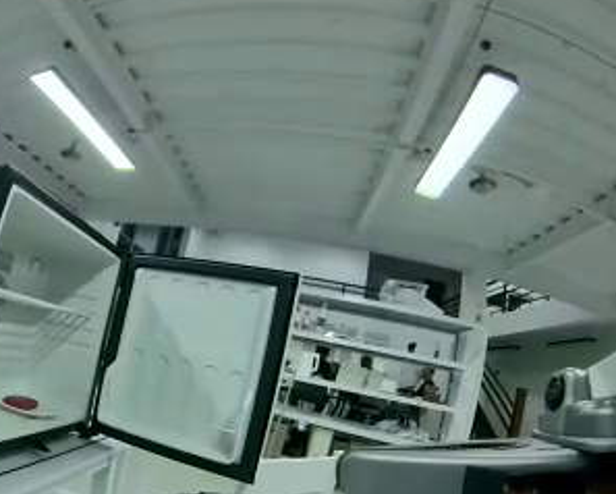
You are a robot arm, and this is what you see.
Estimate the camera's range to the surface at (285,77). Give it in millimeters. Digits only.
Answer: 2195
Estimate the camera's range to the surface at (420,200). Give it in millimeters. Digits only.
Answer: 3344
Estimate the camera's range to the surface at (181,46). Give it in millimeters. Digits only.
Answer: 1923
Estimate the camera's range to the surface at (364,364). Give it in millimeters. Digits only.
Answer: 3194
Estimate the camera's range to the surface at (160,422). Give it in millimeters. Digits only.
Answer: 555
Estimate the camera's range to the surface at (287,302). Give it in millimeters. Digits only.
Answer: 665
